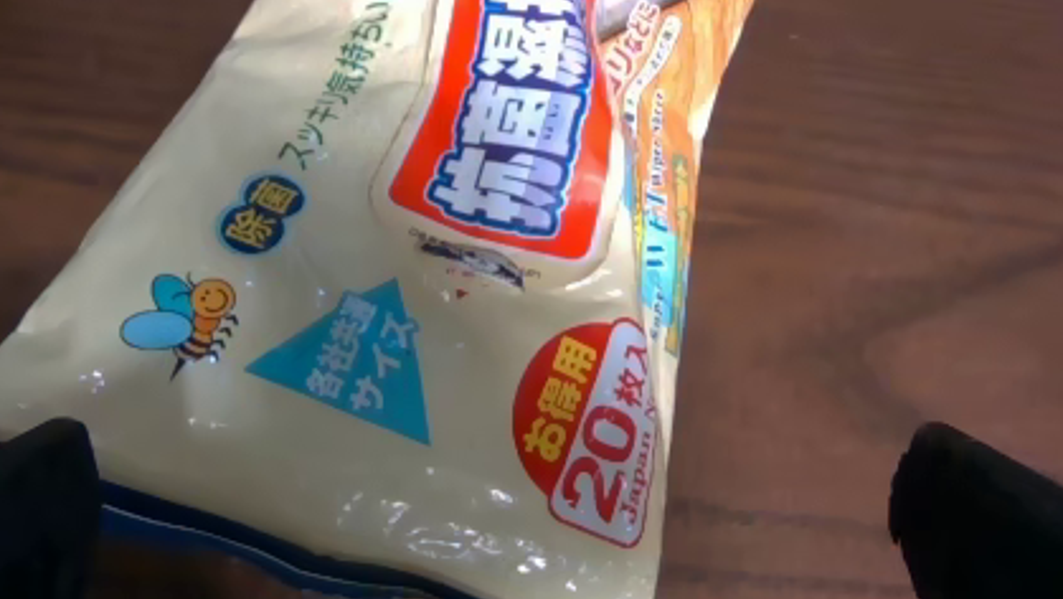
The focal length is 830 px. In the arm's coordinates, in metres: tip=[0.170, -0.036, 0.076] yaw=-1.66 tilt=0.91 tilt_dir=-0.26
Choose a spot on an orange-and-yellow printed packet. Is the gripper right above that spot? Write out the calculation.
Orange-and-yellow printed packet: at (351, 326)
Going straight down, the gripper lands at: (421, 495)
Error right in the image ≈ -0.014 m
Error up in the image ≈ 0.028 m
Image right, in the arm's axes = (cos(yaw), sin(yaw)) = (cos(-1.66), sin(-1.66)) = (-0.089, -0.996)
Image up, in the arm's axes = (-sin(yaw), cos(yaw)) = (0.996, -0.089)
Move = error right × image right + error up × image up = -0.014 × (-0.089, -0.996) + 0.028 × (0.996, -0.089) = (0.029, 0.011) m
Goal = tip + move = (0.170, -0.036) + (0.029, 0.011) = (0.199, -0.025) m
Distance to move = √(0.029² + 0.011²) = 0.031 m
Lined up (within 0.02 m)? 0.031 ≥ 0.02, so no
